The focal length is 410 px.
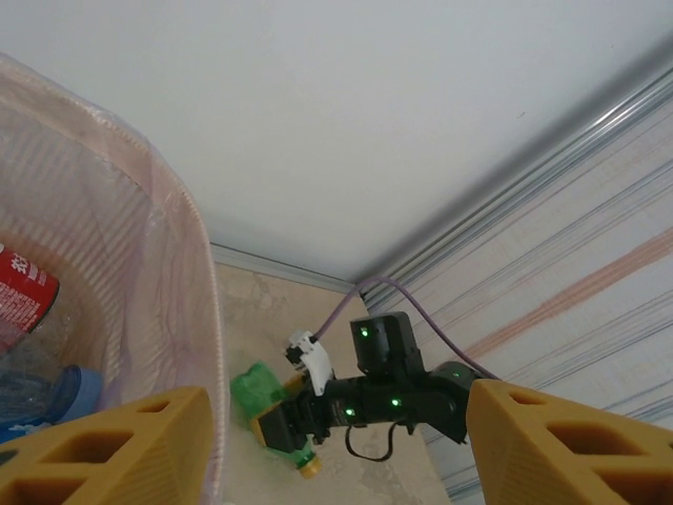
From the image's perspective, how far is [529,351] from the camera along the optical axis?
0.815 metres

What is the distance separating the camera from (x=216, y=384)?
0.179m

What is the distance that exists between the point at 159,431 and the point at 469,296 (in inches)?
36.02

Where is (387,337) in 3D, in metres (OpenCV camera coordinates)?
(0.063, 0.100, 0.469)

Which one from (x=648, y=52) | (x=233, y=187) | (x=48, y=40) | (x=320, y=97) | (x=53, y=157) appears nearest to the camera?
(x=53, y=157)

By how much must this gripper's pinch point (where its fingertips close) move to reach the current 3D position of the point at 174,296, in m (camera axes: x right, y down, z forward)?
(-0.085, -0.010, 0.125)

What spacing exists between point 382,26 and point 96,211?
18.69 inches

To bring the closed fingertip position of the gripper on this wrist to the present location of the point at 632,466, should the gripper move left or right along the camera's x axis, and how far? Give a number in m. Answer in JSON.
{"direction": "right", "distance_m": 0.042}

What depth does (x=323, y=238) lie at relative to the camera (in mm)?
916

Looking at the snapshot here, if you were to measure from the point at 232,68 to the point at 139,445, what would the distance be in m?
0.556

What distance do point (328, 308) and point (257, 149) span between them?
0.376 metres

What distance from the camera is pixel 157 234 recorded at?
0.776 ft

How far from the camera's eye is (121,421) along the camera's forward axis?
2.91 inches

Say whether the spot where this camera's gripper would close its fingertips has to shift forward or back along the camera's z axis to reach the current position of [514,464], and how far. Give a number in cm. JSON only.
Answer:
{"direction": "back", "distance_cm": 2.3}

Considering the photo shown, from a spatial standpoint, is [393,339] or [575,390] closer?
[393,339]

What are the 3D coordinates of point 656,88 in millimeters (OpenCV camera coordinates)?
(610, -302, 763)

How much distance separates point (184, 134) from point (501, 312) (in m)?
0.703

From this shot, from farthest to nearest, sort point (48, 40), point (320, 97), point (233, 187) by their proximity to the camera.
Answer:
1. point (233, 187)
2. point (320, 97)
3. point (48, 40)

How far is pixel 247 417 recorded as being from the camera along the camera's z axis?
554mm

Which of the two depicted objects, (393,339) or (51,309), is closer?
(51,309)

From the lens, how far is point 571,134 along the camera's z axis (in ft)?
2.763

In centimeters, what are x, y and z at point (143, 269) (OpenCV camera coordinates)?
(-11.1, 1.2, 23.9)

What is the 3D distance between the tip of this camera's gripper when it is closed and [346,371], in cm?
71.6

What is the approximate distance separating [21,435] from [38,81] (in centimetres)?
18.8

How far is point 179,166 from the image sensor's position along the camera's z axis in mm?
637

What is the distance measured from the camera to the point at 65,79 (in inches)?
19.02

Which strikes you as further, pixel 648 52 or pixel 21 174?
pixel 648 52
